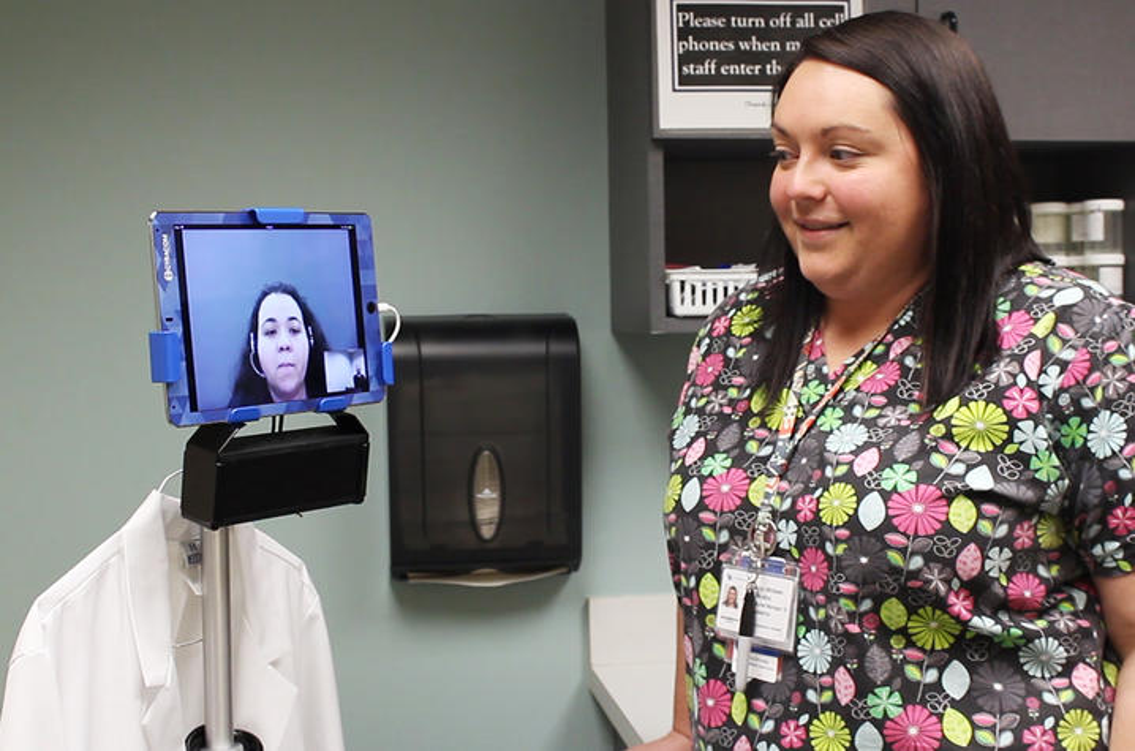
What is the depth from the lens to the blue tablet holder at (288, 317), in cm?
104.2
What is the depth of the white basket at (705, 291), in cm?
178.1
